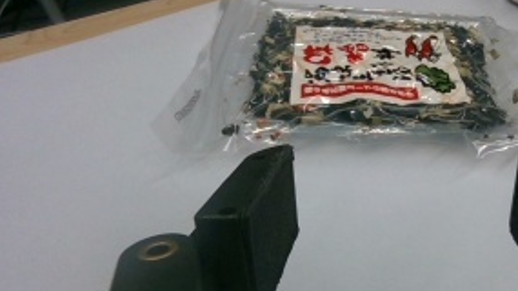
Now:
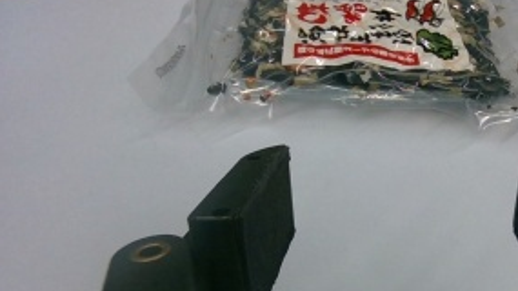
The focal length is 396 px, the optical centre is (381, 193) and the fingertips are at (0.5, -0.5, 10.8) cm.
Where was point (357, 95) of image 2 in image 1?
[360, 130]
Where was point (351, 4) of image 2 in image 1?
[354, 44]
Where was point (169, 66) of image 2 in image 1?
[187, 110]
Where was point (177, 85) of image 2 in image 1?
[194, 127]
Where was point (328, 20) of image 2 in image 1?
[332, 61]
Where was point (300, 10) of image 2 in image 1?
[306, 52]
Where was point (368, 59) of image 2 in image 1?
[369, 96]
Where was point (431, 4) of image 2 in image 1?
[429, 40]
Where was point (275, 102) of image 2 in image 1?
[284, 140]
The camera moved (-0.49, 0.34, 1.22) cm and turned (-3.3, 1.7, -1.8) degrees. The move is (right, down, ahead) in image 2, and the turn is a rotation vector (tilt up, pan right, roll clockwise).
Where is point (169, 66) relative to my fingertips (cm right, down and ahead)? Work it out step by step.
Same point in image 1: (187, 110)
Lens distortion: small
Without the rotation = (187, 110) rotated by (3.3, -1.7, 1.8) degrees = (172, 78)
Disparity in y = 78 − 66 = 12 px
Pixels from centre = 78 − 193 = -115 px
Depth = (focal length × move down − pixels from centre × move ahead) ÷ disparity = (396 × 0.34 − (-115) × 1.22) ÷ 12 = (134.64 − (-140.3)) ÷ 12 = 274.94 ÷ 12 = 22.9 cm
Right of the camera ≈ -12.4 cm
Down from the camera ≈ -7.4 cm
From the fingertips = (right, down, depth) − fingertips = (-12.4, -7.4, 22.9) − (0.5, -0.5, 10.8) = (-12.9, -6.9, 12.1) cm
Between the fingers? no
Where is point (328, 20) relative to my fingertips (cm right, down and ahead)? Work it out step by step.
Same point in image 1: (332, 61)
Lens distortion: small
Without the rotation = (332, 61) rotated by (3.3, -1.7, 1.8) degrees = (323, 33)
Disparity in y = 33 − 20 = 13 px
Pixels from centre = 33 − 193 = -160 px
Depth = (focal length × move down − pixels from centre × move ahead) ÷ disparity = (396 × 0.34 − (-160) × 1.22) ÷ 13 = (134.64 − (-195.2)) ÷ 13 = 329.84 ÷ 13 = 25.4 cm
Right of the camera = (x − centre x) × depth ÷ focal length = (328 − 381) × 25.4 ÷ 396 = -3.4 cm
Down from the camera = (y − centre y) × depth ÷ focal length = (20 − 193) × 25.4 ÷ 396 = -11.1 cm
From the fingertips = (right, down, depth) − fingertips = (-3.4, -11.1, 25.4) − (0.5, -0.5, 10.8) = (-3.9, -10.6, 14.6) cm
Between the fingers? no
